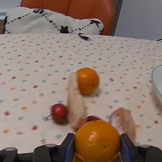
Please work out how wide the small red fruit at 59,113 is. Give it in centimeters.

2.1

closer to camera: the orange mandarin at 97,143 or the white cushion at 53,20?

orange mandarin

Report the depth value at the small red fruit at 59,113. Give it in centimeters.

22.5

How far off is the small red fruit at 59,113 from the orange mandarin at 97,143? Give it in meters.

0.103

